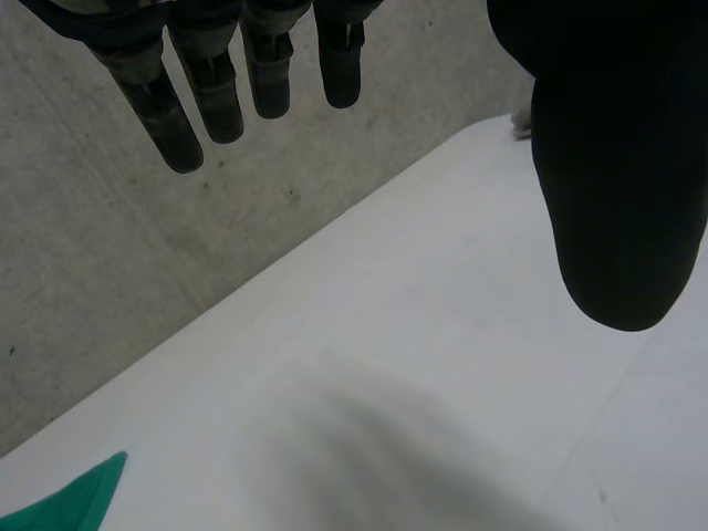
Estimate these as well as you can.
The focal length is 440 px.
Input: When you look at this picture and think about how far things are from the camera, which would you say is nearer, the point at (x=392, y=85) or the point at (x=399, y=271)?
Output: The point at (x=399, y=271)
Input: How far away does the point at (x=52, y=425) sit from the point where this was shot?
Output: About 53.1 cm
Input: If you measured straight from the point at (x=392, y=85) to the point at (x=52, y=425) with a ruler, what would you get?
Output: About 73.7 cm
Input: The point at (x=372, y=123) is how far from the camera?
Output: About 77.5 cm
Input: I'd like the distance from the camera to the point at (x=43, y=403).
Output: About 53.5 cm
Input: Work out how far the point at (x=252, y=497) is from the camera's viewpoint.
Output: About 26.5 cm
